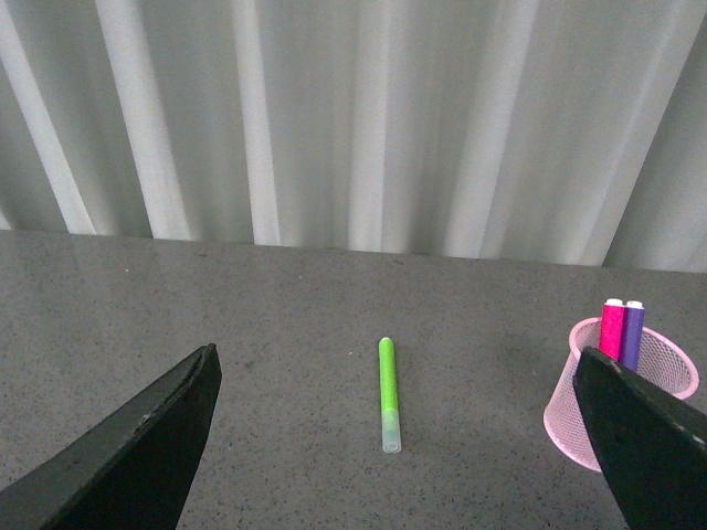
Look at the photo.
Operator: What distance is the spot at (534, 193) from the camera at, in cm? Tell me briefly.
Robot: The z-distance from the camera to the spot at (534, 193) is 64.7 cm.
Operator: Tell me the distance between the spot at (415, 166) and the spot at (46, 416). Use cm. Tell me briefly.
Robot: The spot at (415, 166) and the spot at (46, 416) are 50.0 cm apart.
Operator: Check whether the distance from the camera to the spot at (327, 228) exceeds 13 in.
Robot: yes
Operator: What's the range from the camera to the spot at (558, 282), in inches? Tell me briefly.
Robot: The depth of the spot at (558, 282) is 24.3 in.
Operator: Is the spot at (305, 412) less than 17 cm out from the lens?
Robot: no
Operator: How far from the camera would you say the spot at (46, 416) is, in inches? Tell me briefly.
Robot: In camera coordinates, the spot at (46, 416) has a depth of 15.5 in.
